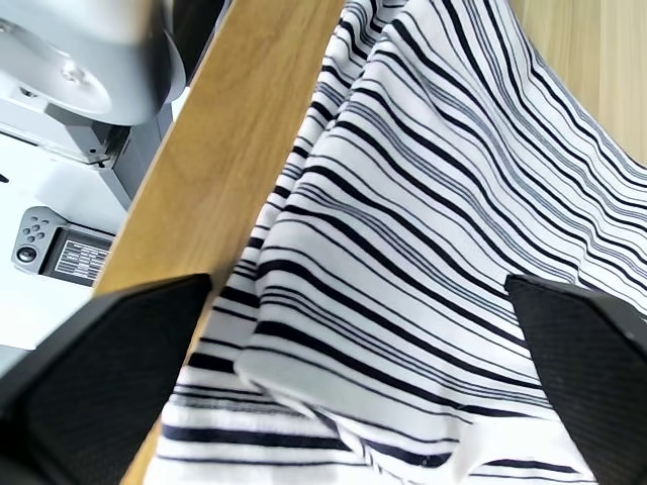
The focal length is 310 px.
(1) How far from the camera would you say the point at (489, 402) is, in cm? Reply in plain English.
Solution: In this image, the depth of the point at (489, 402) is roughly 13.3 cm.
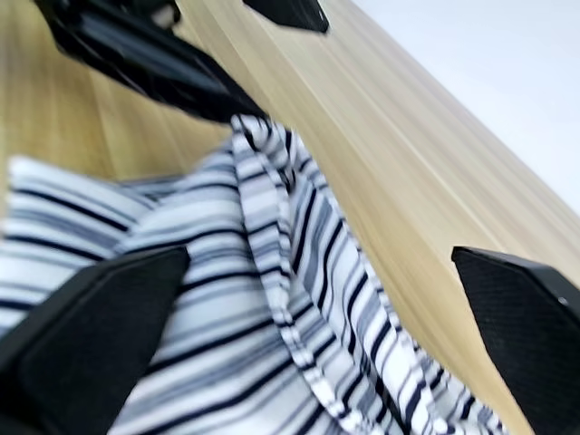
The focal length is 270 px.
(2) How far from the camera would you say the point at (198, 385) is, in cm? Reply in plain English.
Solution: In this image, the depth of the point at (198, 385) is roughly 9.1 cm.
